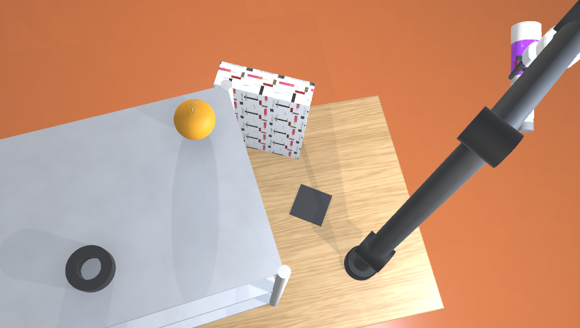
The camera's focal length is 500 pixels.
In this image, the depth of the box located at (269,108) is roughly 1.025 meters.
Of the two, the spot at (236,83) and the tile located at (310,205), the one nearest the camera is the spot at (236,83).
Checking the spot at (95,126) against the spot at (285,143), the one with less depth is the spot at (95,126).
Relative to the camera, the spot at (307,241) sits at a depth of 1.172 meters.
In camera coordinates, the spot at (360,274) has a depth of 1.117 meters.
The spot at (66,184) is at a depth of 0.732 meters.
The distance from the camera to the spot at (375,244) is 0.969 meters.
